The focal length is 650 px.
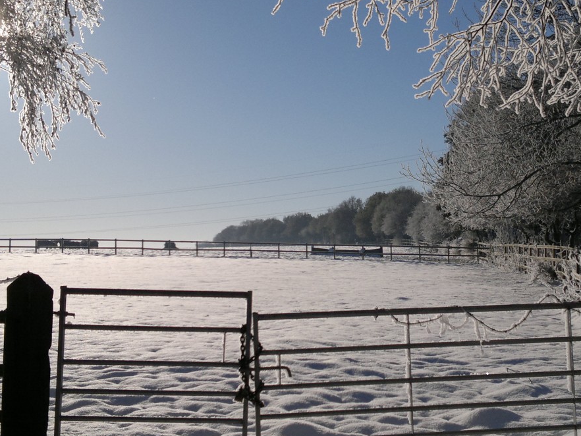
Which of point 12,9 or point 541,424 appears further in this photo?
point 12,9

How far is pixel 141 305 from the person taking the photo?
17.3m

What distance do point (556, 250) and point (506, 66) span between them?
822 inches

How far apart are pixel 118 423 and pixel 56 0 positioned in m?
4.85

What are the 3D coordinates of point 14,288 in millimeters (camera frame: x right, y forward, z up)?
(-1967, 4689, -504)

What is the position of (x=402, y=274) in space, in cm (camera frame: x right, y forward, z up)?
(478, 2724, -240)

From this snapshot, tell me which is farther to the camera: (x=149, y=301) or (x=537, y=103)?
(x=149, y=301)

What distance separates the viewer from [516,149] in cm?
1997

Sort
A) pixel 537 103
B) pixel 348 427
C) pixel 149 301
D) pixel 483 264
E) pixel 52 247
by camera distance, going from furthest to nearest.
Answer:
pixel 52 247 > pixel 483 264 > pixel 149 301 > pixel 348 427 > pixel 537 103

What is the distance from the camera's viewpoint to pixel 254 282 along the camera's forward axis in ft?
75.2

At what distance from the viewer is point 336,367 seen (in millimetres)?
8801

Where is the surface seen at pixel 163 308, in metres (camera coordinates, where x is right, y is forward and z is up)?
(-3.22, 16.56, -2.31)

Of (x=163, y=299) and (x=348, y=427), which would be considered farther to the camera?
(x=163, y=299)

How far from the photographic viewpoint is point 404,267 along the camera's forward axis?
33.3 meters

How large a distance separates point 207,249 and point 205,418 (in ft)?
158

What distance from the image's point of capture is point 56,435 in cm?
480

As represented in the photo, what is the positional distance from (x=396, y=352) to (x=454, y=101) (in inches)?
265

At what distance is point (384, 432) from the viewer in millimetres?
6037

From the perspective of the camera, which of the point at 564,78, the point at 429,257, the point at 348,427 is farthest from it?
the point at 429,257

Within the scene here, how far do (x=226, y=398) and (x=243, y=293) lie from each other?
2.95 meters

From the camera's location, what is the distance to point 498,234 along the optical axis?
38169 mm

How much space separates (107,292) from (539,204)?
18.3 meters

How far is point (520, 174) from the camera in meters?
20.1
